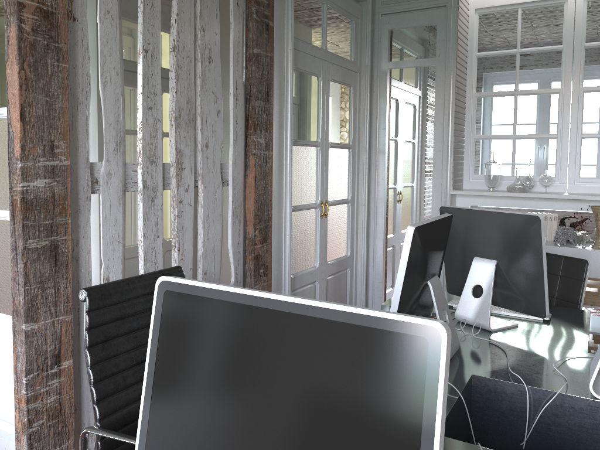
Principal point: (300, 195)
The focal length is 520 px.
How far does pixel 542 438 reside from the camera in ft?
5.16

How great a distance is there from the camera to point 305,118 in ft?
10.9

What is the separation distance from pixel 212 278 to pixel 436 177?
204 centimetres

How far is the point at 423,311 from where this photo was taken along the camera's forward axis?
1.82 metres

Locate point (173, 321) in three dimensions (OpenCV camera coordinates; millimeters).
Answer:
(-203, 202, 835)

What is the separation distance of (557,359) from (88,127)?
1.86m

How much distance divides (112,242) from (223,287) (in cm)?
137

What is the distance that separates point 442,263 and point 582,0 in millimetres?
2771

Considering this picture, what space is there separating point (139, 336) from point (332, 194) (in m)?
2.20

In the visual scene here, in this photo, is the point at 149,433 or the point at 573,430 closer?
the point at 149,433

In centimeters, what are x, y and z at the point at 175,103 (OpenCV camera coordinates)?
(-55, -41, 228)

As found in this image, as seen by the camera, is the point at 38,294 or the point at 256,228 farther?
the point at 256,228

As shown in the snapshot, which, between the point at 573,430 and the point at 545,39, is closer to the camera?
the point at 573,430

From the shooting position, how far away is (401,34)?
4.01m

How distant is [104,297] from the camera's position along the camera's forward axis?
1579 millimetres

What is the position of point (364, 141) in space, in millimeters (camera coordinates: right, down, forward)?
(499, -420, 4002)

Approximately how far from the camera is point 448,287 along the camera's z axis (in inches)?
94.6

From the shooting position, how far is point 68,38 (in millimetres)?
1810

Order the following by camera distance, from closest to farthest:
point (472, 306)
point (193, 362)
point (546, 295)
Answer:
point (193, 362), point (546, 295), point (472, 306)

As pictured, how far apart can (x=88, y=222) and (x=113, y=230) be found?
0.41 feet

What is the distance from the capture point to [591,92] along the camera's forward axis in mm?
3658

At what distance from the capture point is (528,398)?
1585mm

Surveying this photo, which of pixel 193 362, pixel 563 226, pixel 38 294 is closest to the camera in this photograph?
pixel 193 362
